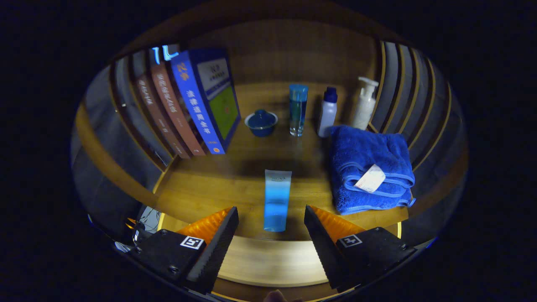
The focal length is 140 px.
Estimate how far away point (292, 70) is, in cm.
26.4
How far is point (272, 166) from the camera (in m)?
0.284
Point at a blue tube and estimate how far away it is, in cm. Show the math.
Position in the image: (276, 200)
Opposite edges: (264, 200), (288, 202)
Size in pixels = √((288 - 264)² + (202 - 200)²) = 24 px
Real size ≈ 3.9 cm
Depth = focal length × real size / size in pixels = 140 × 3.9 / 24 = 22.8 cm
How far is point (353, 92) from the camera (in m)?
0.277
